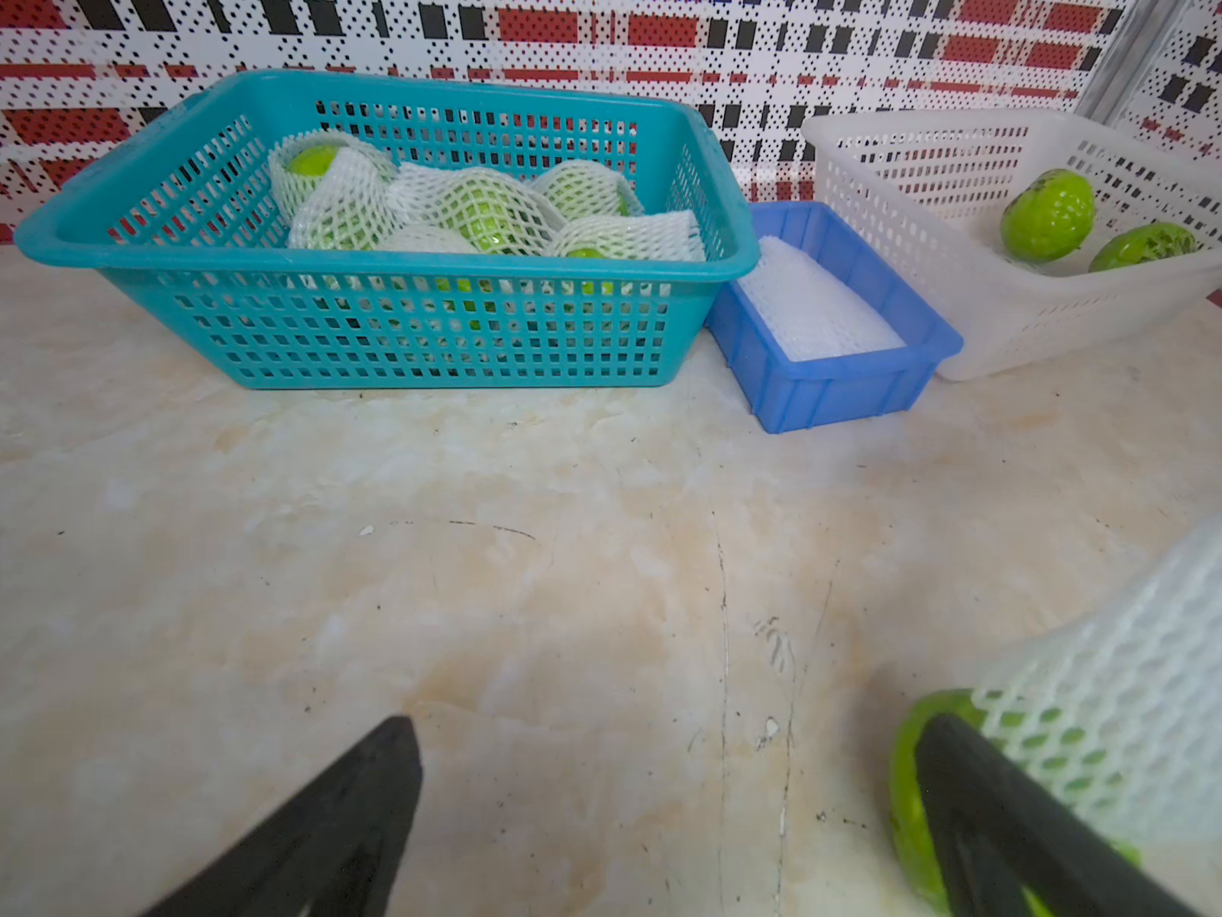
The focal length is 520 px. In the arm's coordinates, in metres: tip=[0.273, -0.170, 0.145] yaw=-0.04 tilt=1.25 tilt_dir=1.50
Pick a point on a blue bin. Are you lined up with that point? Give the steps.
Blue bin: at (813, 393)
Spot straight below the gripper: (631, 872)
Gap right in the image ≈ 0.101 m
Gap up in the image ≈ 0.219 m
Image right, in the arm's axes = (cos(yaw), sin(yaw)) = (cos(-0.04), sin(-0.04)) = (0.999, -0.040)
Image up, in the arm's axes = (-sin(yaw), cos(yaw)) = (0.040, 0.999)
Move = gap right × image right + gap up × image up = 0.101 × (0.999, -0.040) + 0.219 × (0.040, 0.999) = (0.110, 0.215) m
Target = tip + move = (0.273, -0.170) + (0.110, 0.215) = (0.383, 0.045) m
Length of the move = √(0.110² + 0.215²) = 0.242 m
Lined up (within 0.02 m)? 0.242 ≥ 0.02, so no
